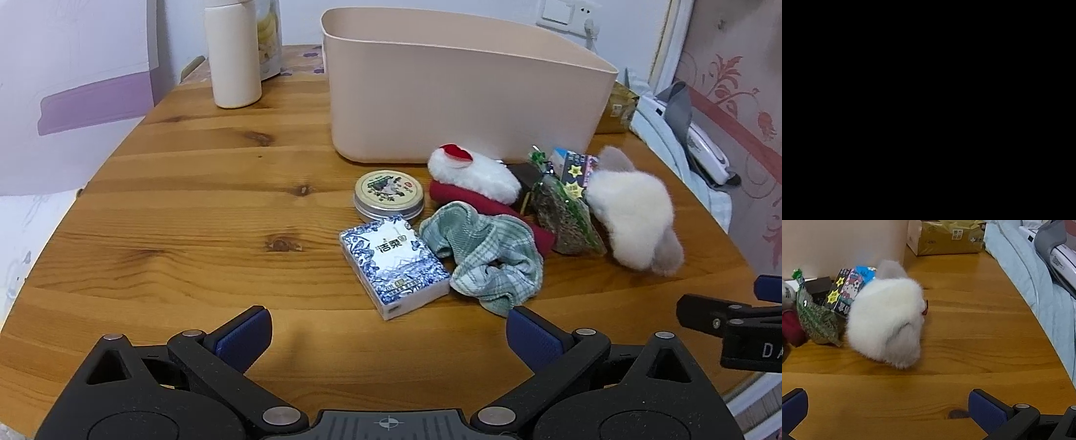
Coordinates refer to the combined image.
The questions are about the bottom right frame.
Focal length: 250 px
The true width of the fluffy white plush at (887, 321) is 7.4 cm.
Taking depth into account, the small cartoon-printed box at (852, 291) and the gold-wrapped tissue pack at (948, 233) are 22.4 cm apart.
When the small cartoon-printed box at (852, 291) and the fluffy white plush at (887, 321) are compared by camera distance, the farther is the small cartoon-printed box.
